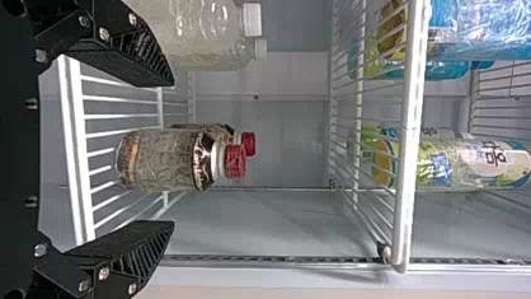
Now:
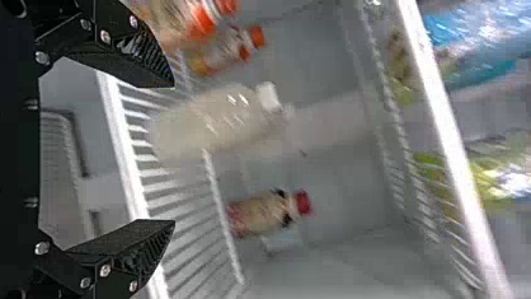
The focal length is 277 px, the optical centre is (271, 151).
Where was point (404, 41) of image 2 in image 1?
[410, 5]
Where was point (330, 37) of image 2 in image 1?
out of view
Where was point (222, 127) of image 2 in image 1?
[193, 34]
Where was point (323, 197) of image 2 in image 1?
[263, 145]
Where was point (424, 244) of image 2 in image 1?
[343, 205]
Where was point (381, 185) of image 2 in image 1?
[320, 147]
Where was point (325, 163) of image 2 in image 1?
[275, 112]
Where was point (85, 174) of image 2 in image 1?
out of view
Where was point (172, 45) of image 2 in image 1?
out of view
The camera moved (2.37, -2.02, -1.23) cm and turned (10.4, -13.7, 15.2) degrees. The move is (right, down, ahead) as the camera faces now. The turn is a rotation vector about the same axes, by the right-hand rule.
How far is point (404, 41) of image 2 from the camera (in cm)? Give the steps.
Same point in image 1: (410, 5)
Lens distortion: small
Without the rotation = (410, 5) rotated by (-10.4, 13.7, -15.2) degrees = (445, 8)
Parallax in x = 445 − 404 = 41 px
Pixels from centre = 445 − 271 = 174 px
Depth = (focal length × move right − pixels from centre × move ahead) / parallax = (277 × 2.37 − 174 × (-1.23)) / 41 = (656.49 − (-214.02)) / 41 = 870.51 / 41 = 21.2 cm
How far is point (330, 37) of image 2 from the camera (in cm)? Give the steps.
Same point in image 1: out of view, so can't triangulate
Depth by eye ≈ 55.6 cm
